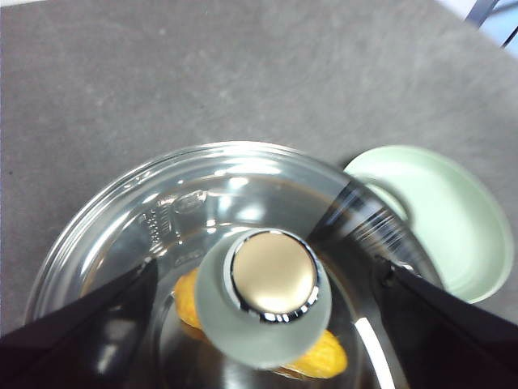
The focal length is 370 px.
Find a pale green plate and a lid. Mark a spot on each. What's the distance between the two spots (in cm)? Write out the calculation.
Pale green plate: at (447, 207), depth ≈ 45.0 cm
Lid: at (193, 204), depth ≈ 28.0 cm
Offset in the image plane ≈ 27.7 cm
Depth offset = 45.0 - 28.0 = 17.0 cm
Straight-line distance = √(offset in the image plane² + depth offset²) = √(27.7² + 17.0²) = 32.5 cm
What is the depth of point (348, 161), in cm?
47.0
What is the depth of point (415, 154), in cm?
47.5
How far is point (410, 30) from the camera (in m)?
0.657
